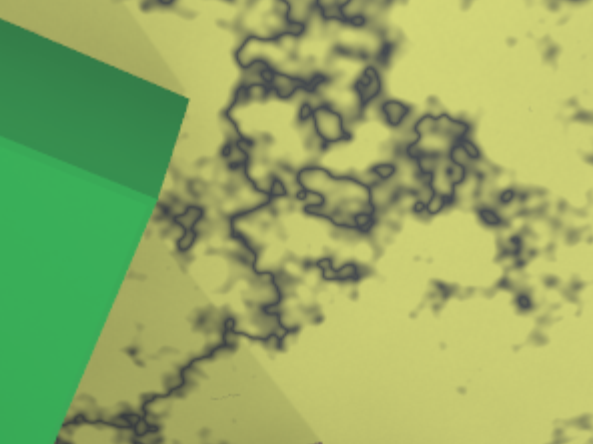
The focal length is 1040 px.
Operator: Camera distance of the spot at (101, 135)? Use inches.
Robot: About 5.0 inches
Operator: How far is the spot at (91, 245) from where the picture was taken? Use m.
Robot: About 0.120 meters
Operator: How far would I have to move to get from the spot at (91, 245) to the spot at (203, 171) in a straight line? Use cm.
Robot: About 3.9 centimeters
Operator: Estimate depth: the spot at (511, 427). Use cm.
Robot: About 17.5 centimeters
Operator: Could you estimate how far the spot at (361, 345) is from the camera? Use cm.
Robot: About 16.8 centimeters
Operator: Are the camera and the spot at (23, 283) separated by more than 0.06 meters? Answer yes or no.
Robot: Yes
